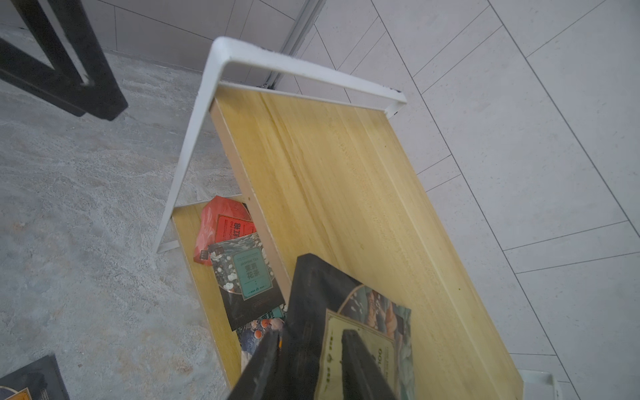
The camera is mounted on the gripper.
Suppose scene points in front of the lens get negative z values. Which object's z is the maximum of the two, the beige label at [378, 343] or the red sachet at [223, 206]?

the beige label

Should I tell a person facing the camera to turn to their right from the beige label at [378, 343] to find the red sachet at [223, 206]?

yes

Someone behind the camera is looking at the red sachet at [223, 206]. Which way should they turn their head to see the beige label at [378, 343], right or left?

right

